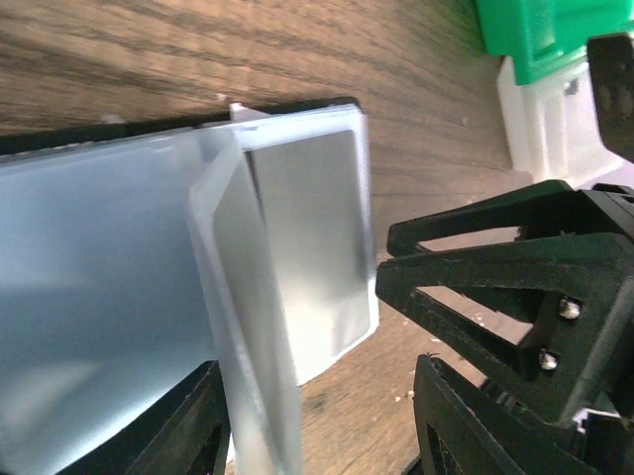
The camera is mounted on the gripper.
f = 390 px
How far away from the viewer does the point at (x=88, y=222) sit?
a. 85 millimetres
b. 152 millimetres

a

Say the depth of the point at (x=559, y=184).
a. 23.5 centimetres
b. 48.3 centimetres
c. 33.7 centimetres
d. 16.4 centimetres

d

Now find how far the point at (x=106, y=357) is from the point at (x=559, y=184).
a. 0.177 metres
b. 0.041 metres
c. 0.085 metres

a

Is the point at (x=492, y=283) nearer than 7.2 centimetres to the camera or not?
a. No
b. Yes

a

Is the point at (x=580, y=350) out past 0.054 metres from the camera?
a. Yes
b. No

a

